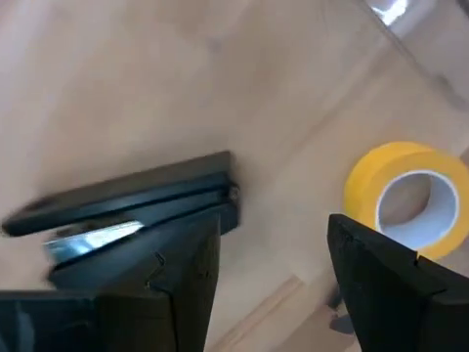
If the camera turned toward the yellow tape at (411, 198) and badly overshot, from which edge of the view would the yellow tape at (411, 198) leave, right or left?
left

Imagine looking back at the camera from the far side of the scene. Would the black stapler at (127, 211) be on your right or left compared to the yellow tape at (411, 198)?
right

